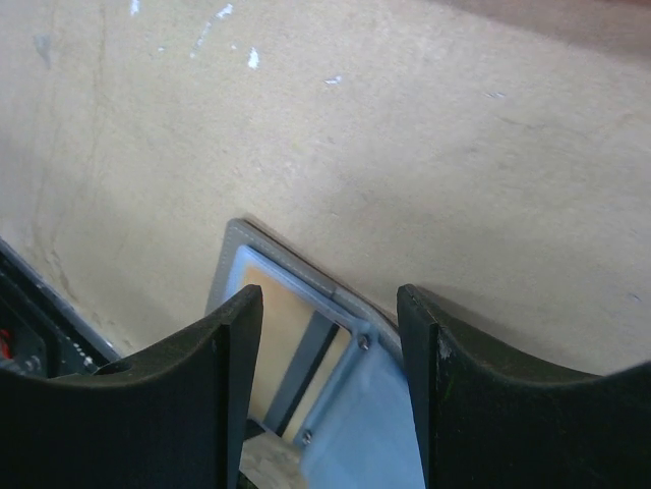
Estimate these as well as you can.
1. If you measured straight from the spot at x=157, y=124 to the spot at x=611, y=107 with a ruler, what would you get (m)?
They're about 0.183 m apart.
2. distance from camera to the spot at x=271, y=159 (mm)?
164 mm.
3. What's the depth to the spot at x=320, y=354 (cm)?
I'd say 17.1 cm.
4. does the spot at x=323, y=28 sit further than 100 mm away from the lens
yes
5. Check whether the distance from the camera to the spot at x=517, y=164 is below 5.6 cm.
no
